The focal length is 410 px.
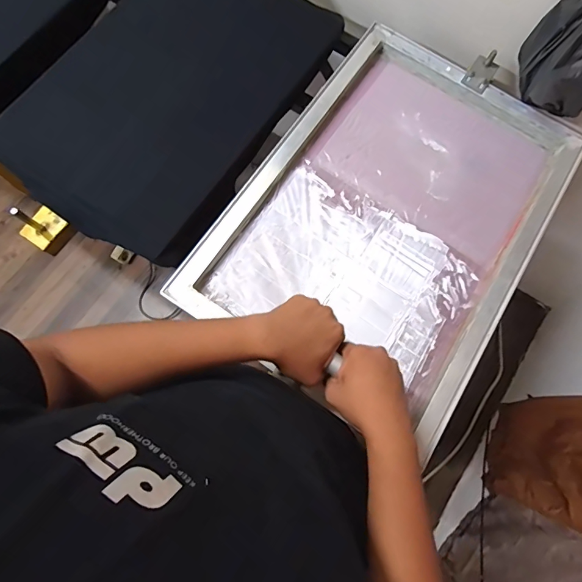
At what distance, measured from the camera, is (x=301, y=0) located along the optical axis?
0.780 metres

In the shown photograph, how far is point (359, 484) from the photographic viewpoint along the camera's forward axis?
0.440m

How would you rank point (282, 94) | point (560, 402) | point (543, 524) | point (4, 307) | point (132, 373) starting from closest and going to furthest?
1. point (132, 373)
2. point (282, 94)
3. point (543, 524)
4. point (560, 402)
5. point (4, 307)

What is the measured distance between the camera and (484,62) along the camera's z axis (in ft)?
2.438

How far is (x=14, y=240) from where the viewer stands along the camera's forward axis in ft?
5.139

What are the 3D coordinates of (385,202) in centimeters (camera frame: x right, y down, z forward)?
(16.7, -15.8, 70.7)

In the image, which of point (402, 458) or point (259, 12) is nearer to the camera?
point (402, 458)

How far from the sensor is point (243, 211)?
666 mm

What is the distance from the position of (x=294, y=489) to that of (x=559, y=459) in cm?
86.4

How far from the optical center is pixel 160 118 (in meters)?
0.738

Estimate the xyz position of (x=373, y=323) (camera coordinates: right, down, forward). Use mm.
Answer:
(132, 50, 654)

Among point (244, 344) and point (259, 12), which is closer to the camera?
point (244, 344)

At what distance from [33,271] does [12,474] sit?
1590mm

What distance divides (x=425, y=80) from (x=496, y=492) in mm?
1063

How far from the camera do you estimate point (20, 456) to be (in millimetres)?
229

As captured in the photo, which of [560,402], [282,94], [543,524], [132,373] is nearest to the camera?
[132,373]

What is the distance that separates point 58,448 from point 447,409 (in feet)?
1.716

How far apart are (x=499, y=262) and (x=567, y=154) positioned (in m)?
0.254

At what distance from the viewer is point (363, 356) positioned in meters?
0.500

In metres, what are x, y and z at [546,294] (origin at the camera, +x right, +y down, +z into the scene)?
(0.935, 0.010, 1.480)

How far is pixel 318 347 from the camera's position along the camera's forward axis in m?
0.493

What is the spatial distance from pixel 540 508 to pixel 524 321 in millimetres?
723
